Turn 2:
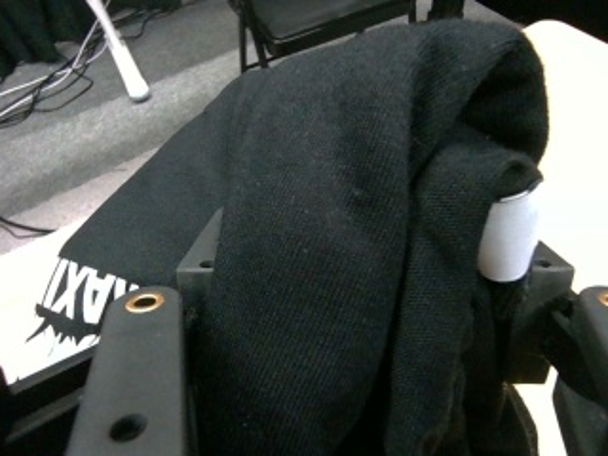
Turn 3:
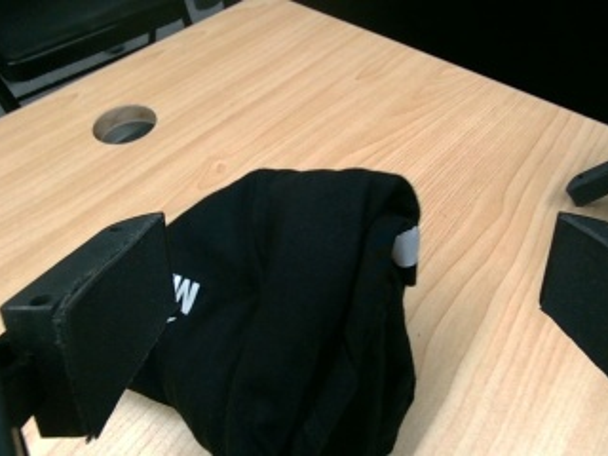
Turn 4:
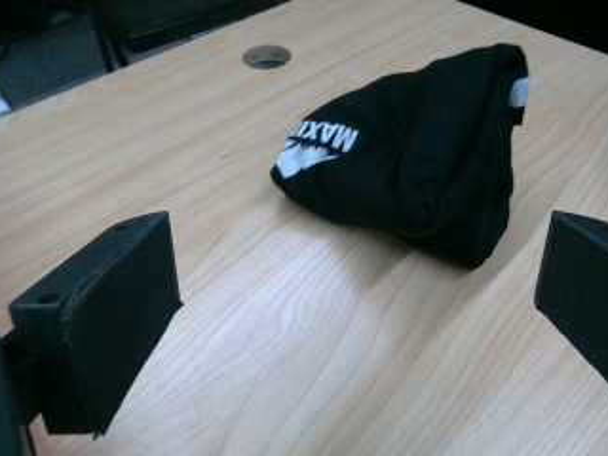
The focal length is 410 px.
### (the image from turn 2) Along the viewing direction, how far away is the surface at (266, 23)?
approximately 0.99 m

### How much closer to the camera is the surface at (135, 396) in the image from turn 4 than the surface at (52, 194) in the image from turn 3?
0.08 m

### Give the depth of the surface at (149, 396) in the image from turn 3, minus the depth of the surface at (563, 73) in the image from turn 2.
-0.27 m

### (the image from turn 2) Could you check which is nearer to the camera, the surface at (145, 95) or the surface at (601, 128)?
the surface at (601, 128)

